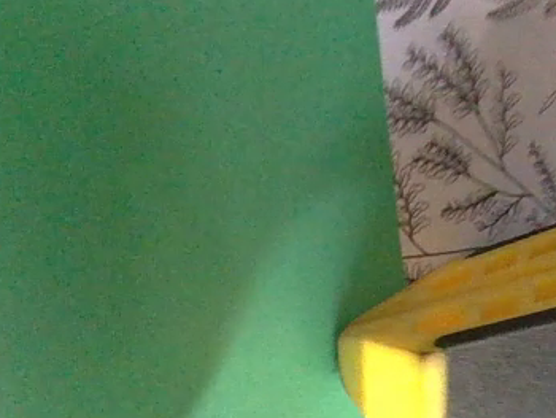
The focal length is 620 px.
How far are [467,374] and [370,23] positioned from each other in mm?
73

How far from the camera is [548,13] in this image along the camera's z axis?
0.146 metres

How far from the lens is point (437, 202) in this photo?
0.145 metres

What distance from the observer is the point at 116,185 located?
116mm

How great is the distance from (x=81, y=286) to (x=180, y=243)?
19mm

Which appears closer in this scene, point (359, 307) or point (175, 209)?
point (175, 209)

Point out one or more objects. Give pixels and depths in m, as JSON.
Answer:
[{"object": "green paper", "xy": [135, 135], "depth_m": 0.115}]

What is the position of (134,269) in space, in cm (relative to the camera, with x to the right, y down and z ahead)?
(-2.7, 1.1, 12.0)

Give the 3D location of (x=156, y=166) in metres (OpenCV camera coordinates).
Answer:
(-0.022, -0.008, 0.118)

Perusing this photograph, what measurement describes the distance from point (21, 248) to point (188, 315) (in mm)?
33

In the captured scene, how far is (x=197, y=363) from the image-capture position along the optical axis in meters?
0.130

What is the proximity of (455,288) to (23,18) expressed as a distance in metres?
0.096

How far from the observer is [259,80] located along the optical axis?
122 mm

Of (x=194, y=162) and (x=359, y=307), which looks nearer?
(x=194, y=162)

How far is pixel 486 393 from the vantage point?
103 mm

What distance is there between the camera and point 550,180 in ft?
0.521

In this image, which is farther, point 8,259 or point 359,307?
point 359,307

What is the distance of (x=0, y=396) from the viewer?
116 mm
